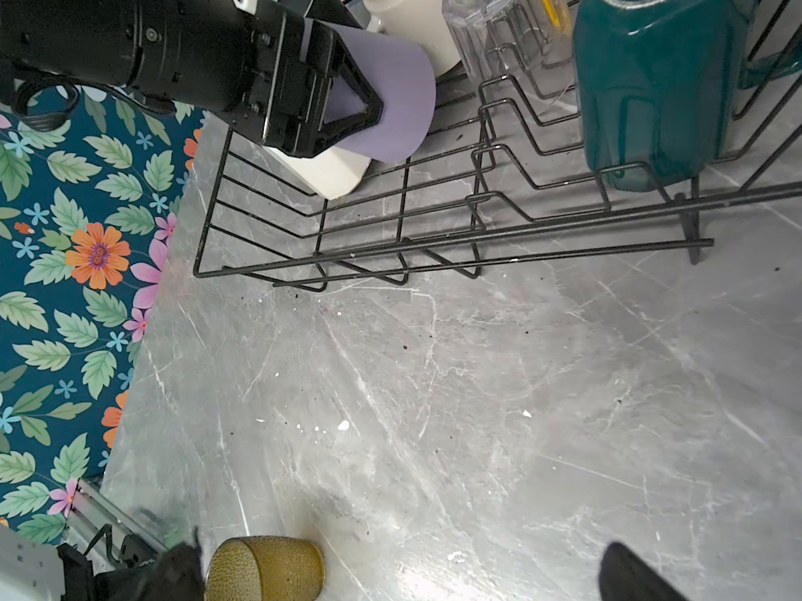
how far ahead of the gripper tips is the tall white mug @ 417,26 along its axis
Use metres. 0.358 metres
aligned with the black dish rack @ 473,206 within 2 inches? no
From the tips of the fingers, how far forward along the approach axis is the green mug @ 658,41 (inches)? 5.8 inches
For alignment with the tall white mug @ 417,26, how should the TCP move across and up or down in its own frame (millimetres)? 25 millimetres right / 152 millimetres up
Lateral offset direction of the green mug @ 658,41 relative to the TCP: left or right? right
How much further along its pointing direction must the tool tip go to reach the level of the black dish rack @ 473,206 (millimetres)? 286 millimetres
